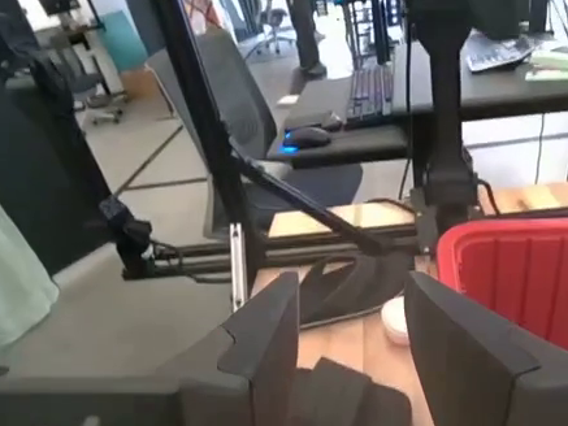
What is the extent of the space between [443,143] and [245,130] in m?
1.04

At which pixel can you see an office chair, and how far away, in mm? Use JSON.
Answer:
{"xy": [250, 100], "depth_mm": 1662}

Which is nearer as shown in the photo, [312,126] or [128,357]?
[312,126]

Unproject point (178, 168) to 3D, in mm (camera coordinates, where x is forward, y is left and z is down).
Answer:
(3499, 847, -365)

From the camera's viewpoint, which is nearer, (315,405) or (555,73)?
(315,405)

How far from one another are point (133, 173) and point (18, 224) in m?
1.45

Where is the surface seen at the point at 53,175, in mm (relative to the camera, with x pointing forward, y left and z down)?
(2279, 1192, -193)

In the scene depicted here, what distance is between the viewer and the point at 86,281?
7.665ft

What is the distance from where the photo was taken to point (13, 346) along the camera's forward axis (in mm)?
2005

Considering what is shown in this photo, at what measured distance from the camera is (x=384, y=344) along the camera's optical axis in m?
0.58

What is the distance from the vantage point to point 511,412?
0.189 feet

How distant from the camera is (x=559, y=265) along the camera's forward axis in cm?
42.6

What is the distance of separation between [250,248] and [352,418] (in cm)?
37.7

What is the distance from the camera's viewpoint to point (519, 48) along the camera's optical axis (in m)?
0.98

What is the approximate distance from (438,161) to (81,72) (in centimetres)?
549.8

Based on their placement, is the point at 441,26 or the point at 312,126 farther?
the point at 312,126

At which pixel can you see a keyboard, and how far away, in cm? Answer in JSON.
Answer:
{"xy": [380, 86], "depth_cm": 121.7}

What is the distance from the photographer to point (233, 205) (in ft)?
2.35

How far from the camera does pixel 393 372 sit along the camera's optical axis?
0.54m
